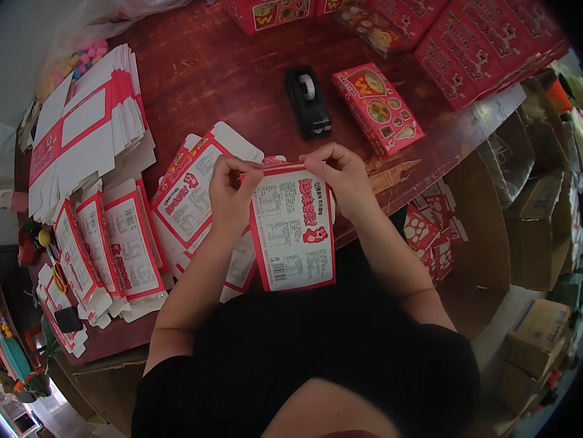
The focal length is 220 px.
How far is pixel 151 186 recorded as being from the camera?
1.398 feet

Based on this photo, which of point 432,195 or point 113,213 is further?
point 432,195

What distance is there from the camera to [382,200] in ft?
1.482

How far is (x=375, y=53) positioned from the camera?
454 millimetres

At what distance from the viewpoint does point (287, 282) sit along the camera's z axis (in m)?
0.354

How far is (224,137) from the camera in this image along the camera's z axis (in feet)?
1.403

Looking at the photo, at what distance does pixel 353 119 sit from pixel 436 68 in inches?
13.11

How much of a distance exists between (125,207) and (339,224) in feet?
1.425

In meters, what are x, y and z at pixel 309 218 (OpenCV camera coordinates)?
(0.027, -0.001, 0.328)

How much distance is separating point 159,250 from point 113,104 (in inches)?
13.52

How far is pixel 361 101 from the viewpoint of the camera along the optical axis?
1.285ft

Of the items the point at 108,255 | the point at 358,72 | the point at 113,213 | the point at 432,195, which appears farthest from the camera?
the point at 432,195

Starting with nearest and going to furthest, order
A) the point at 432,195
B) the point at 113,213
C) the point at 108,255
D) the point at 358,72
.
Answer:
the point at 108,255 < the point at 113,213 < the point at 358,72 < the point at 432,195

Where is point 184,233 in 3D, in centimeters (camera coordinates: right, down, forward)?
(-21.6, 3.1, 41.6)

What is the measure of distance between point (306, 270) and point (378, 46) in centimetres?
59.5

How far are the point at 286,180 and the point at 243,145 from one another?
175mm

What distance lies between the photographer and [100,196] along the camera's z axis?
321mm

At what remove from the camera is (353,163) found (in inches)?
11.41

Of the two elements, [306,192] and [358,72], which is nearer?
[306,192]

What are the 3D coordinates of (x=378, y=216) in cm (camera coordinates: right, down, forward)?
(12.1, -0.3, 29.4)

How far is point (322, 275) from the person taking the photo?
358 mm

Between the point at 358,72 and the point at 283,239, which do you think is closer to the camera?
the point at 283,239

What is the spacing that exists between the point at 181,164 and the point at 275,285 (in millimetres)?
315
